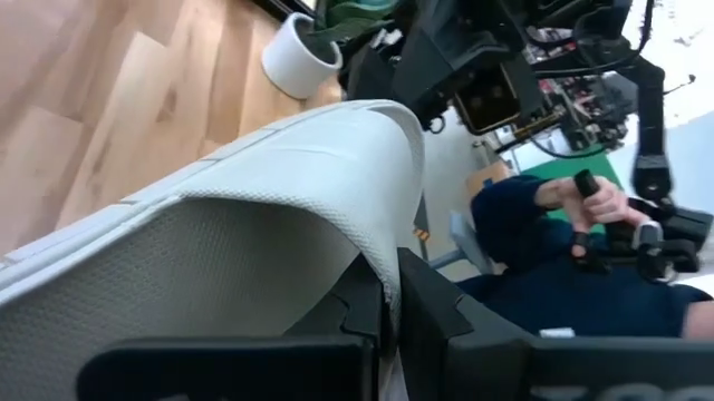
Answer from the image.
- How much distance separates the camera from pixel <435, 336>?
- Approximately 6.4 centimetres.
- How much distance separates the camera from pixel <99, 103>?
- Approximately 32.8 centimetres.
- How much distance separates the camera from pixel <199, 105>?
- Approximately 41.1 centimetres.
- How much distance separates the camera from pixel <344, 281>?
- Approximately 8.1 centimetres.
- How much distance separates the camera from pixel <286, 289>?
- Approximately 13.6 centimetres.
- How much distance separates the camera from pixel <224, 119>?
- Approximately 42.9 centimetres.
